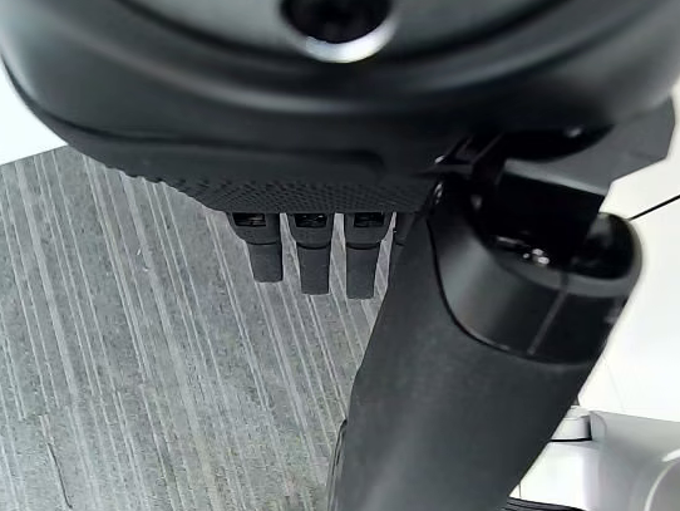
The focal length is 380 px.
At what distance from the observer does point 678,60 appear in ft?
0.167

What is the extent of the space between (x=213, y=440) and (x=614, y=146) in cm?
61.8

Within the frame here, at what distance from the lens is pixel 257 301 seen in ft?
1.899

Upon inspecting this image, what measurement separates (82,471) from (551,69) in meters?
0.734

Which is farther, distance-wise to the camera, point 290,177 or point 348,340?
point 348,340

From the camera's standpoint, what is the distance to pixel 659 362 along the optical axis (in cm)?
39.1

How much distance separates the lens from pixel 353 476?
0.085 meters

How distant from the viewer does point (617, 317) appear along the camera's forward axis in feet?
0.174

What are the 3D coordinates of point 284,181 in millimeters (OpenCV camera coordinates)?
(-11, -14, 73)

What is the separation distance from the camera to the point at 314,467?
543 mm

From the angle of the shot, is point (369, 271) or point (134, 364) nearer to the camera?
point (369, 271)

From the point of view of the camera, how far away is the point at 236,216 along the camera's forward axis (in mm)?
124

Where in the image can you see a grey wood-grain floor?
[88,379]

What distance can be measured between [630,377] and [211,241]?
0.586 meters

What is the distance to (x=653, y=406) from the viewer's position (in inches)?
16.23

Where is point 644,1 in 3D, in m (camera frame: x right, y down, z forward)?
(0.032, -0.027, 0.041)

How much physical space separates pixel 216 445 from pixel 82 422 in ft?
0.672

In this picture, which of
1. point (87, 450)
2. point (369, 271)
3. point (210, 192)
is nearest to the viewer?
point (210, 192)
